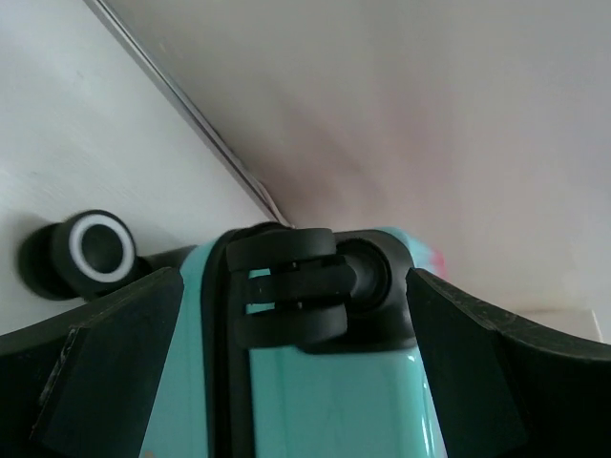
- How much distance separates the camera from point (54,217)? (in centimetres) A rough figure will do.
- 26 centimetres
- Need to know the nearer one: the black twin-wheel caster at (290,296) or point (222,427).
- the black twin-wheel caster at (290,296)
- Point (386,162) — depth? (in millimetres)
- 516 millimetres
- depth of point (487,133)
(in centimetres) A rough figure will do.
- 45 centimetres
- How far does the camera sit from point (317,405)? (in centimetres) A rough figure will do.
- 20 centimetres
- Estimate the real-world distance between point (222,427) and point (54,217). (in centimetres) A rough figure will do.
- 19 centimetres
